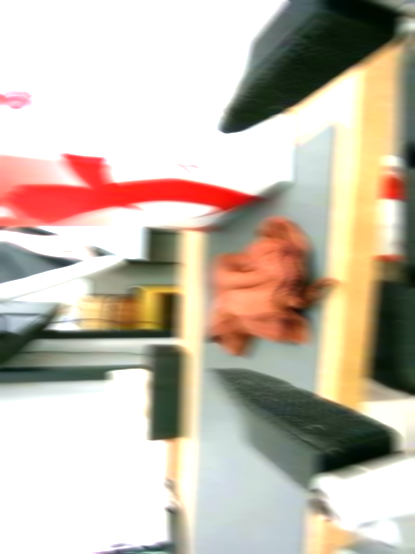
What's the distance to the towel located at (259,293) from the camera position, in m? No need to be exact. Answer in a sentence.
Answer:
Measured from the camera, the towel located at (259,293) is 0.27 metres away.
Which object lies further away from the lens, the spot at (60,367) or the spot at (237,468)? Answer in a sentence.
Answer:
Ranking the spot at (60,367) and the spot at (237,468) by depth, the farther comes out as the spot at (60,367).
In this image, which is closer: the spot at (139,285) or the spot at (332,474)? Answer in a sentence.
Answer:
Looking at the spot at (139,285) and the spot at (332,474), what sits nearer the lens is the spot at (332,474).
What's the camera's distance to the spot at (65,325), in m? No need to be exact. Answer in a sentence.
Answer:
The distance from the camera to the spot at (65,325) is 2.28 metres.
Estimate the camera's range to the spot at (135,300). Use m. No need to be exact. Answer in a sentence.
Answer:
From the lens, the spot at (135,300) is about 2.43 metres away.
